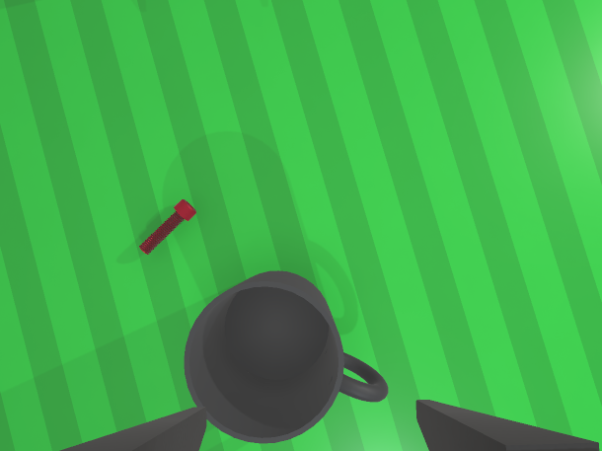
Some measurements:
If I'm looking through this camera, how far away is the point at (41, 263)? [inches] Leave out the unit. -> 13.9
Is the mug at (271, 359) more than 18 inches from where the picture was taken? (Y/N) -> N.
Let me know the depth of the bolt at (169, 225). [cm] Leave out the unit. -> 34.1
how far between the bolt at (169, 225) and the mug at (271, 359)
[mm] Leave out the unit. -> 129
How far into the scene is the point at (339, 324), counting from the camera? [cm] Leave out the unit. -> 34.8
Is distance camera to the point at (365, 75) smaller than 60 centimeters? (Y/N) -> Y.
